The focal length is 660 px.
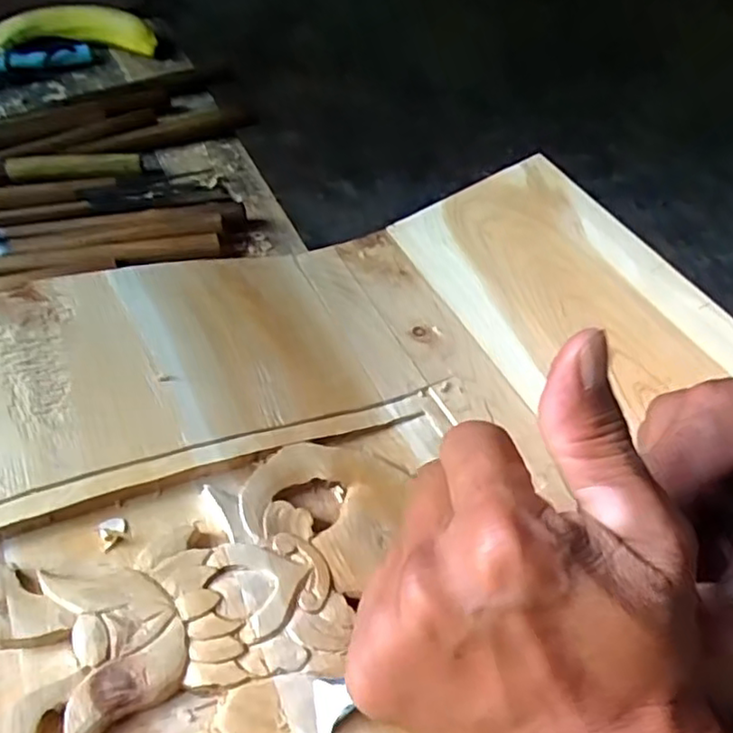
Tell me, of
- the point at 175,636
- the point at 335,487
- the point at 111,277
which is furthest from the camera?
the point at 111,277

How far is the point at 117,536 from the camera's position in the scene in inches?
10.09

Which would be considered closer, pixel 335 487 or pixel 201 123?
pixel 335 487

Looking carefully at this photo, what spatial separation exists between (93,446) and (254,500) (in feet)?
0.238

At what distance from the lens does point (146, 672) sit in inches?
8.53

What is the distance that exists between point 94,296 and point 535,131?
1.520m

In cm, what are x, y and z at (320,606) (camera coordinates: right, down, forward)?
(-1.8, 9.3, 25.0)

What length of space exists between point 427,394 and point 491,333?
0.064 meters

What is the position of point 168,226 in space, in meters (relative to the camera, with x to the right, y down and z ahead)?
(-0.139, -0.098, 0.459)

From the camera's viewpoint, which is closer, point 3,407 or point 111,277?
point 3,407

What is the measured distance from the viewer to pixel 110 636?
22.2 cm

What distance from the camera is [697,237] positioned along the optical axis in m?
1.356

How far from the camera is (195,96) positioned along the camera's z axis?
62.1cm

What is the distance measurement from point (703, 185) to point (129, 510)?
148.8 cm

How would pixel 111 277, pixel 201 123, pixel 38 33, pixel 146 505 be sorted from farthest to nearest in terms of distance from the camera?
pixel 38 33
pixel 201 123
pixel 111 277
pixel 146 505

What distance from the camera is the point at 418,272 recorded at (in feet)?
1.400

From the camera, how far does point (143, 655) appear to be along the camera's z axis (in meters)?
0.221

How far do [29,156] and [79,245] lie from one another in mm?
121

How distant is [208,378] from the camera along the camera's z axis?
32.0 cm

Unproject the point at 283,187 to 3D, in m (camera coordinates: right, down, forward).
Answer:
(-0.171, -0.366, 1.356)

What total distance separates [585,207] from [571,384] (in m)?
0.299

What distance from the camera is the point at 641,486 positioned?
0.186 m

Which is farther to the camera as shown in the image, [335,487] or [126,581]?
[335,487]
